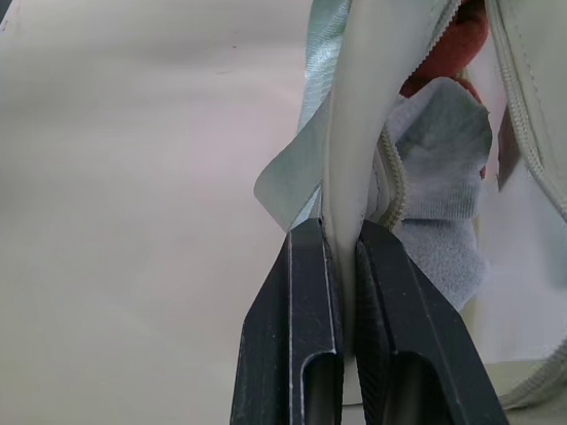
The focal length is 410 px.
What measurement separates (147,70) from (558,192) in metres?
0.25

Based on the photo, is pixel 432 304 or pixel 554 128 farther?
pixel 554 128

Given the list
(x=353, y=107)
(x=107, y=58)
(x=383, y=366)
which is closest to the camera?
(x=383, y=366)

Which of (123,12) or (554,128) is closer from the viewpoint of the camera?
(554,128)

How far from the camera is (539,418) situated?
73 millimetres

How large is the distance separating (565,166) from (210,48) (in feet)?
0.81

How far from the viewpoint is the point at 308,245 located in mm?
74

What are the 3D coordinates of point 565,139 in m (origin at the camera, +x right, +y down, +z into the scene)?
(0.064, -0.017, 0.090)

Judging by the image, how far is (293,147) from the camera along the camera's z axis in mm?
99

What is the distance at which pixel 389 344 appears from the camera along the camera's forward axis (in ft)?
0.19

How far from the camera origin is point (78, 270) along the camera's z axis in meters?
0.20

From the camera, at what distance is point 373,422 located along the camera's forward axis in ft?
0.22

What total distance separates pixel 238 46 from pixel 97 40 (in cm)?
9.3

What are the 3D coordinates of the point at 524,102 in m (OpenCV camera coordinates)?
(0.058, -0.026, 0.095)

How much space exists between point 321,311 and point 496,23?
8.9 centimetres

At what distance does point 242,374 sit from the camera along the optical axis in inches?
2.26

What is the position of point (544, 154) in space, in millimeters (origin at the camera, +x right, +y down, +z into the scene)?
(59, -13, 90)

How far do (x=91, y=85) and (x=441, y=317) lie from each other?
25.6 centimetres

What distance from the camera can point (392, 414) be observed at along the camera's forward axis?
6.2cm

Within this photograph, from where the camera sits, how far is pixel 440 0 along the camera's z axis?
9.2cm

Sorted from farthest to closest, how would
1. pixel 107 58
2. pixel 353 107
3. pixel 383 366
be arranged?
1. pixel 107 58
2. pixel 353 107
3. pixel 383 366

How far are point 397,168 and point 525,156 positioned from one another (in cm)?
3.0

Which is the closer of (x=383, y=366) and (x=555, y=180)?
(x=383, y=366)
